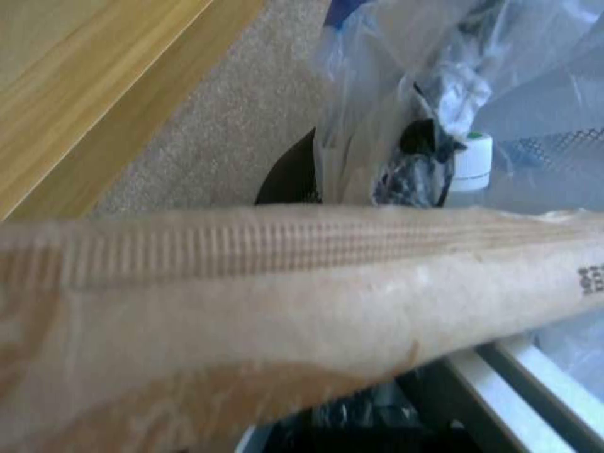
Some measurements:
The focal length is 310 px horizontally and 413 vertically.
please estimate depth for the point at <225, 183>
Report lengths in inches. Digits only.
14.9
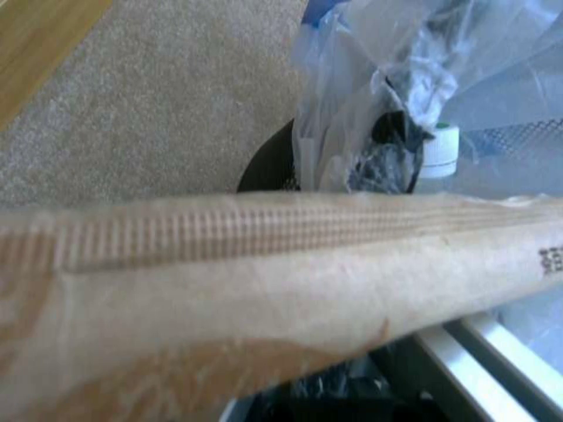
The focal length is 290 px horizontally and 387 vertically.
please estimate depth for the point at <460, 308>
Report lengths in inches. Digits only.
3.2
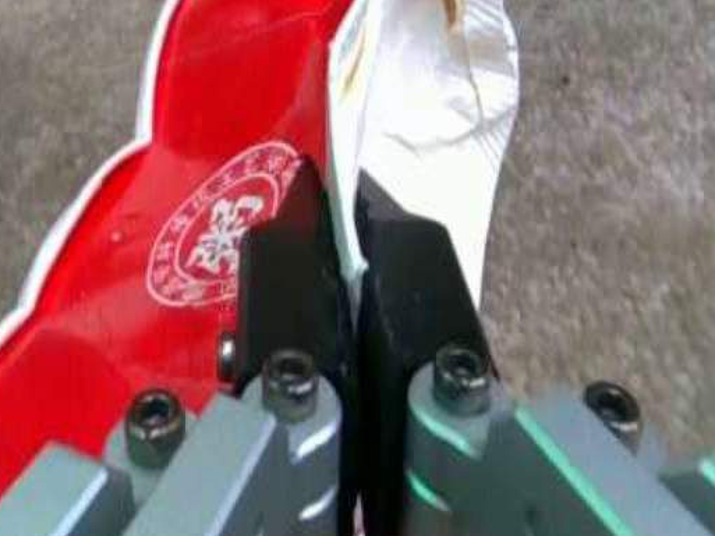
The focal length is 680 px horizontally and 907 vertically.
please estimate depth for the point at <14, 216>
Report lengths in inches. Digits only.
8.4
